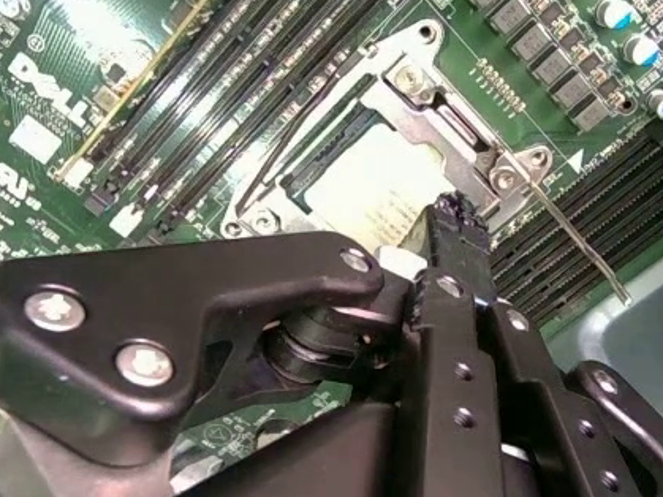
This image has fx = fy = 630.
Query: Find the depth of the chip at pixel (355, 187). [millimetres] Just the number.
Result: 210
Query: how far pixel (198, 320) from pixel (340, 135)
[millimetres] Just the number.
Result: 134
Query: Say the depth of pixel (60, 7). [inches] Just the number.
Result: 7.8
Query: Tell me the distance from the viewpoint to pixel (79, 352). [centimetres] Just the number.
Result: 6.9
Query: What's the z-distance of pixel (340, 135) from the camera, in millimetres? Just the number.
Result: 207
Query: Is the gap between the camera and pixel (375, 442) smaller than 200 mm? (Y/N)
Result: Y
